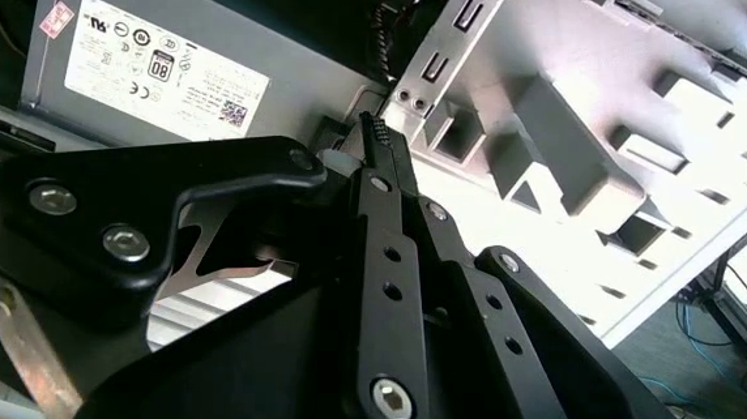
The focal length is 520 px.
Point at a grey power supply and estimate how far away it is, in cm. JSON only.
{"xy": [179, 30], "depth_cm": 20.2}
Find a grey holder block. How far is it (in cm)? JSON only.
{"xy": [601, 193], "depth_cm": 24.7}
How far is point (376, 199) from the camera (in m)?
0.116
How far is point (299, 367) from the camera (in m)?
0.073
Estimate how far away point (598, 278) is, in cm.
46.6
